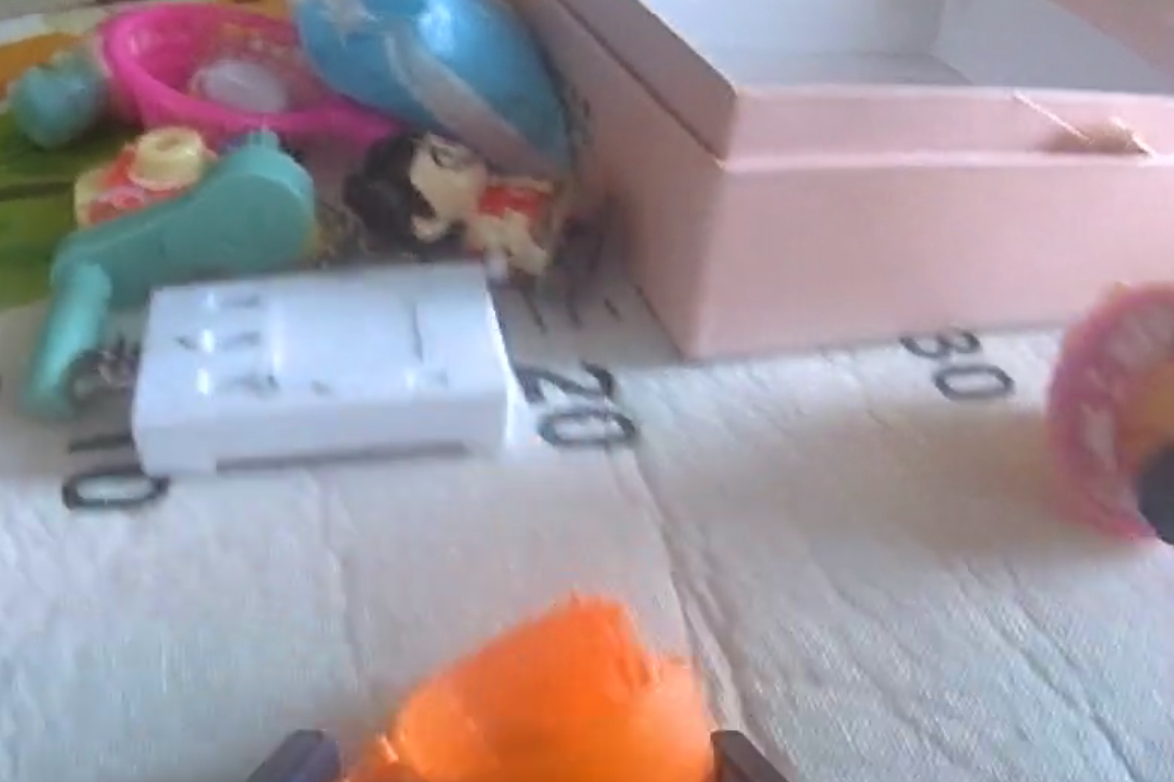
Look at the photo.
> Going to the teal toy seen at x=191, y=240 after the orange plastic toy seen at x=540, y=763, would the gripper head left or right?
left
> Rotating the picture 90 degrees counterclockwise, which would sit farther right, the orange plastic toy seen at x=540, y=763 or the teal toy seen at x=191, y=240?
the orange plastic toy
